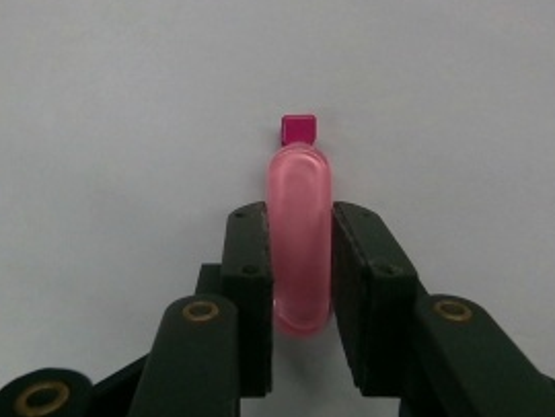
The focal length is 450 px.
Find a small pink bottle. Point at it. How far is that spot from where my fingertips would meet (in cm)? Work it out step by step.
Where the fingertips would meet: pixel (299, 243), depth ≈ 11.2 cm
Small pink bottle: pixel (299, 171), depth ≈ 9.1 cm
Forward = object depth - fingertip depth = 9.1 - 11.2 = -2.1 cm
Right of the fingertips ≈ -0.2 cm
Down from the fingertips ≈ -1.6 cm
Straight-line distance = √(forward² + right² + down²) = √((-2.1)² + (-0.2)² + (-1.6)²) = 2.6 cm
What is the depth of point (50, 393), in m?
0.06
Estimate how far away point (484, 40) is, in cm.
11.3
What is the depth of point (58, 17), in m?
0.12
